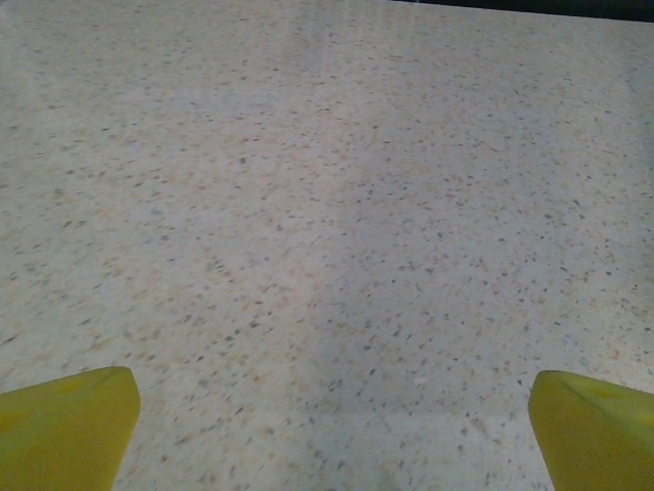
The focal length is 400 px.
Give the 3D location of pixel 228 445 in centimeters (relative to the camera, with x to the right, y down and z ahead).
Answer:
(-3.9, 7.9, 15.5)

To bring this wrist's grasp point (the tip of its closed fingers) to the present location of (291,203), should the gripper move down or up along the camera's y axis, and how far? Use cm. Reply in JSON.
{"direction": "up", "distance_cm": 5.9}

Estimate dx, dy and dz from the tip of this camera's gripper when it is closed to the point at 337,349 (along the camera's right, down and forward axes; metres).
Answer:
(0.004, 0.013, 0.089)

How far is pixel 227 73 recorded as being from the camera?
30.6 cm

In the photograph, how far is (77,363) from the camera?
169 mm

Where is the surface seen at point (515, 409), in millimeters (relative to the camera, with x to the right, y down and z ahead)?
(82, 72, 172)

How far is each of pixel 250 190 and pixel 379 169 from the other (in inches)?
3.25

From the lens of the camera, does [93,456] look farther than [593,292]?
No

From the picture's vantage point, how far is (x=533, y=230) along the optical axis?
23.4 cm

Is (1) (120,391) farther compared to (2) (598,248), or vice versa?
(2) (598,248)

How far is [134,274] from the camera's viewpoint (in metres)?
0.196

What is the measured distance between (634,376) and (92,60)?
400 mm

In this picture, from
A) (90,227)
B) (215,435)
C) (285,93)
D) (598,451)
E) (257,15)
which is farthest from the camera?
(257,15)

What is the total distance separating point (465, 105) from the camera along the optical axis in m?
0.303

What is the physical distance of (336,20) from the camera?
1.214 ft

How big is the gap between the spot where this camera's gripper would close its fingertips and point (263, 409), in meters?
0.083

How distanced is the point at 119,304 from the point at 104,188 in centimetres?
7.9

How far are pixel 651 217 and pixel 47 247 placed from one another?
1.152 ft

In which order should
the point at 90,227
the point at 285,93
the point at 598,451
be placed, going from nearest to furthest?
the point at 598,451, the point at 90,227, the point at 285,93

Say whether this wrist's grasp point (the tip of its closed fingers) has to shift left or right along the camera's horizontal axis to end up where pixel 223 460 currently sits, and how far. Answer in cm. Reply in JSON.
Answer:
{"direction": "left", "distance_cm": 4.1}

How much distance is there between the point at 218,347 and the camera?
0.178m

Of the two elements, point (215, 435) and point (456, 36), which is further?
point (456, 36)

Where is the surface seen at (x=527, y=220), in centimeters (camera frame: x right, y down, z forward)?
(12.1, -1.5, 23.8)

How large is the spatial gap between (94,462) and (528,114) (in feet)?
1.097

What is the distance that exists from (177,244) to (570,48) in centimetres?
39.8

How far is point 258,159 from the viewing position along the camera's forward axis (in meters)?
0.251

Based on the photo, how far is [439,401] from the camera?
17.1 centimetres
